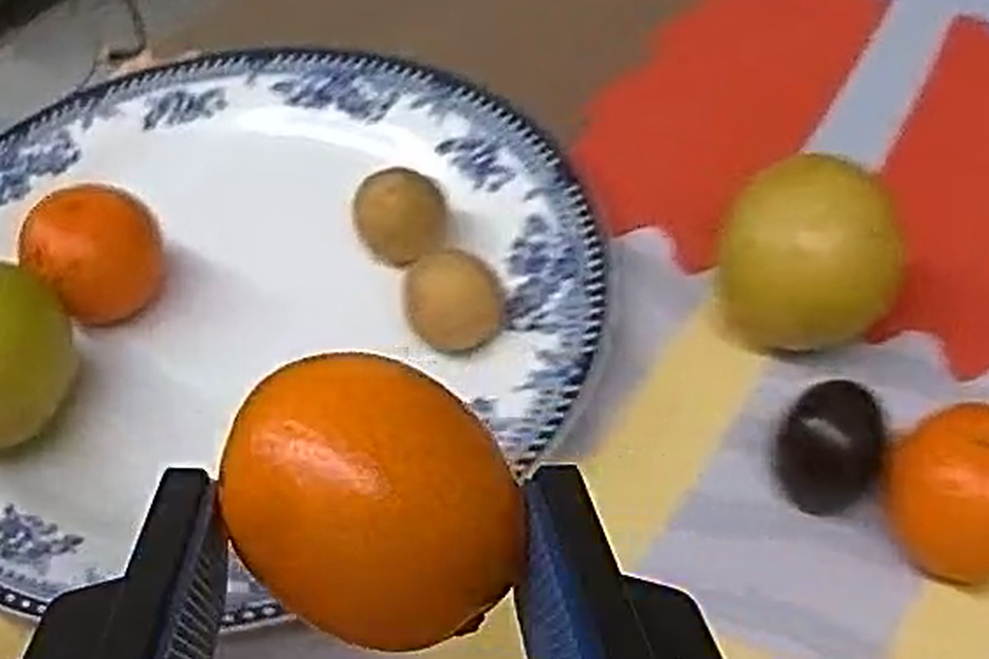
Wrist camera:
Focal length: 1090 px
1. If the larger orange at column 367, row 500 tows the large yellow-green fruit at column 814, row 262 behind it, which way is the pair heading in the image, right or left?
left
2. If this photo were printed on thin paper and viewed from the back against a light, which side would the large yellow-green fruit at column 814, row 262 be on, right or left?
left
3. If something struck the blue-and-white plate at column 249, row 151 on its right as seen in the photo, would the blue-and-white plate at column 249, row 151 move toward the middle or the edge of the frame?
the edge
